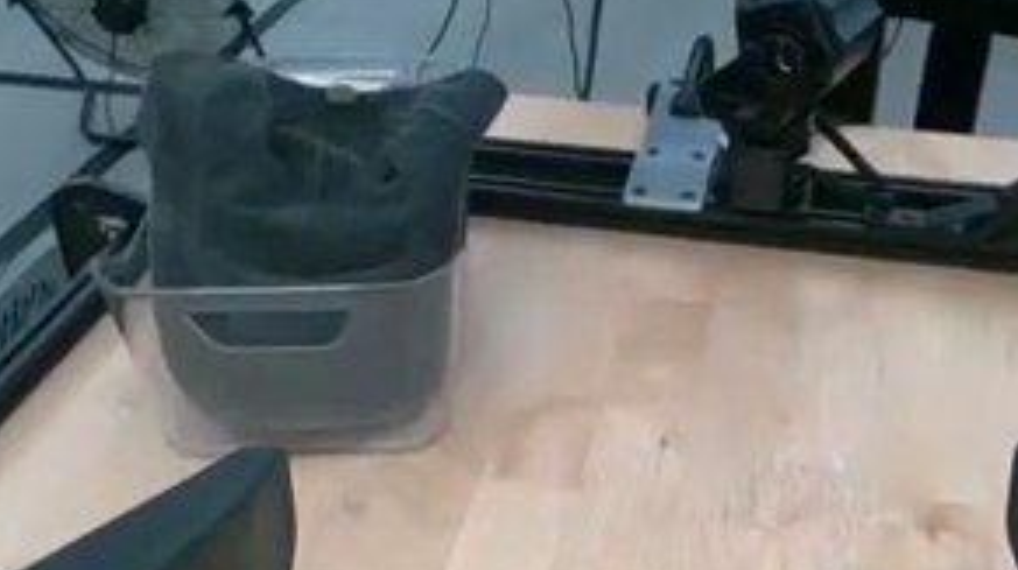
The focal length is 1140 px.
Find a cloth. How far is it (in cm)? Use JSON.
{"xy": [309, 180], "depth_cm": 56.7}
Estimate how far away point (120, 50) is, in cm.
273.5
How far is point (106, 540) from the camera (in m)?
0.084
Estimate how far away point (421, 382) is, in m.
0.550
